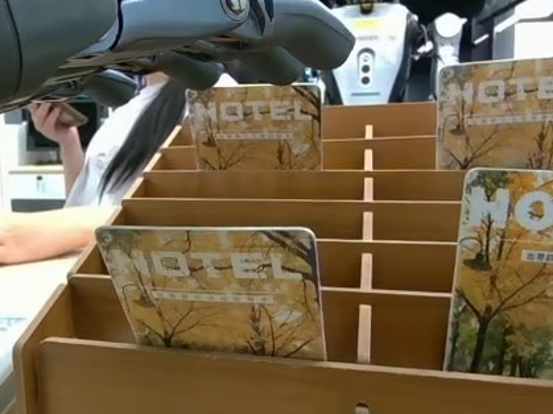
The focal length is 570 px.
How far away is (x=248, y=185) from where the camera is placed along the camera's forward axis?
235mm

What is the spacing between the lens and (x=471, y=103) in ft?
0.718

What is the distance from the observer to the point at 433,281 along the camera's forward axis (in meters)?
0.189

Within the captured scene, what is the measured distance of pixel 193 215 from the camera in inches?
8.77

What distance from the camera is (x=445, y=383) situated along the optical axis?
14.4 cm

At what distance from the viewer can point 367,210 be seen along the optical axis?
0.683 ft

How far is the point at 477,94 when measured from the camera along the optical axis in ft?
0.715

